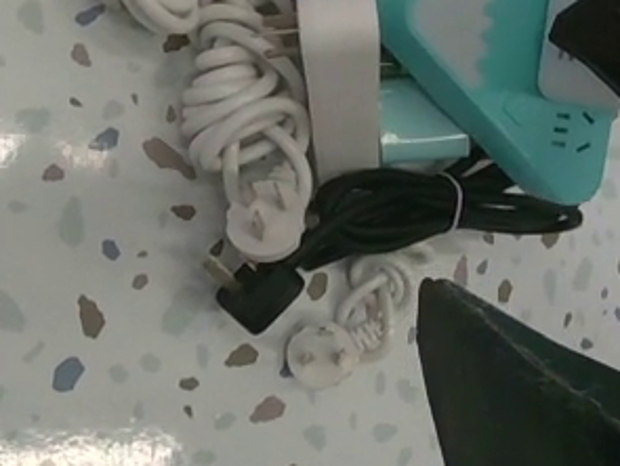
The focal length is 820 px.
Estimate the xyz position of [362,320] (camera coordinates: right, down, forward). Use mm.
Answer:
(27, 46, 448)

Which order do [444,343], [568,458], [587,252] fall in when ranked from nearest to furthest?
[568,458]
[444,343]
[587,252]

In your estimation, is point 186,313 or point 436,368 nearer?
point 436,368

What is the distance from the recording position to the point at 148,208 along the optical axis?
1.226 feet

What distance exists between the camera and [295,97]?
1.205 ft

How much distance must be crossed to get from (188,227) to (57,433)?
108mm

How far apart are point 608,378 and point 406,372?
0.37 metres

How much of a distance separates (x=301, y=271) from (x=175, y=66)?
124 millimetres

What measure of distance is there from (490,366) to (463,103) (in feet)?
0.86

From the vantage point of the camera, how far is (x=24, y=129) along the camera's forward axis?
1.109ft

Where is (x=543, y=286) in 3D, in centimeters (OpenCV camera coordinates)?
(14.7, 3.3, 54.6)

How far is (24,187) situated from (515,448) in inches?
10.87

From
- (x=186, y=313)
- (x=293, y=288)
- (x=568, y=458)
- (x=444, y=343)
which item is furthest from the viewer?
(x=186, y=313)

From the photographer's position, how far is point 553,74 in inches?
13.83

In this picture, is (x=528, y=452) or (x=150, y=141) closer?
(x=528, y=452)

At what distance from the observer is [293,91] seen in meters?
0.37

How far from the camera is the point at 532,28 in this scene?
1.169 ft

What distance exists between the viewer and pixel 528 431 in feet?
0.34

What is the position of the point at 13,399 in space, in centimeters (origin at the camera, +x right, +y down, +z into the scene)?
(-12.2, 6.9, 33.3)

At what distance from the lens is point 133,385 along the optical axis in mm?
367

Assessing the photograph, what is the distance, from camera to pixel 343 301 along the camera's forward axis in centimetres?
43.7

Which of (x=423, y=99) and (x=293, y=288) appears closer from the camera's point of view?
(x=293, y=288)

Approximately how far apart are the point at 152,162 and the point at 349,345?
133 mm
